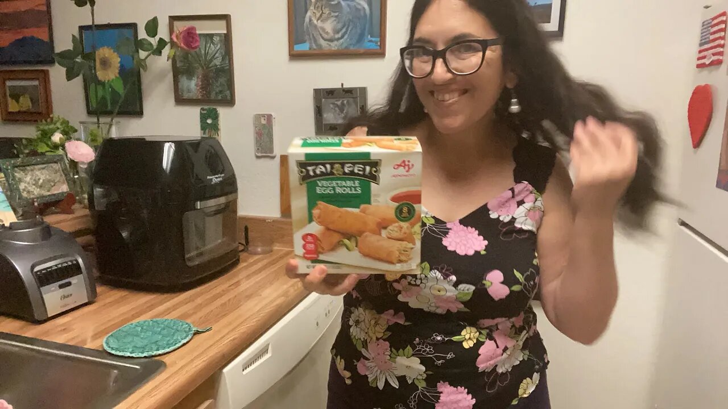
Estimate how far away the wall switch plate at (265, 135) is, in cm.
150.5
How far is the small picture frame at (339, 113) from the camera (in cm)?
142.6
